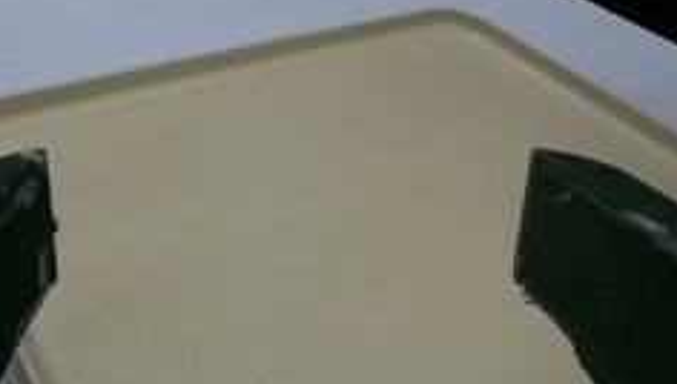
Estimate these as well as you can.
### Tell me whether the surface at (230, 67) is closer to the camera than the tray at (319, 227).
no

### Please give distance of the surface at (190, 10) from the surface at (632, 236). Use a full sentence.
A straight line from the surface at (190, 10) to the surface at (632, 236) would be 387 millimetres long.

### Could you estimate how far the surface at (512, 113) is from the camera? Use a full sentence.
The distance from the camera to the surface at (512, 113) comes out to 409 millimetres.

